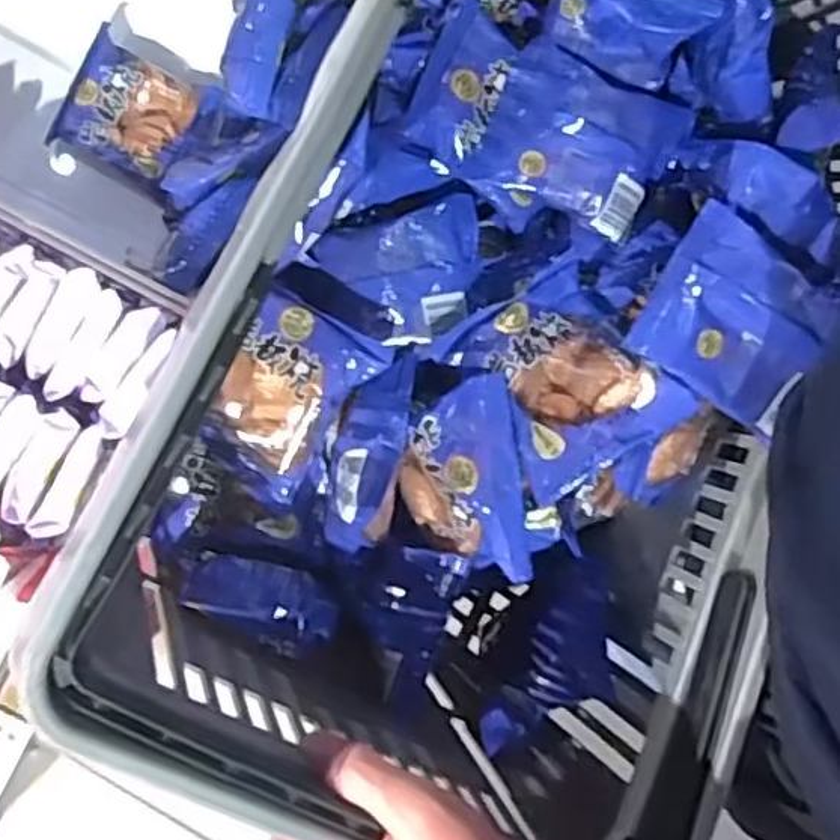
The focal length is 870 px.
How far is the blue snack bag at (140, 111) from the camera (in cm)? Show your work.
Endpoints: (123, 14), (57, 144)
Physical span: about 10.3 cm
Span in pixels = sqrt((123 - 57)^2 + (144 - 14)^2) = 146 px
Distance = focal length * physical span / span in pixels = 870 * 10.3 / 146 = 61.4 cm
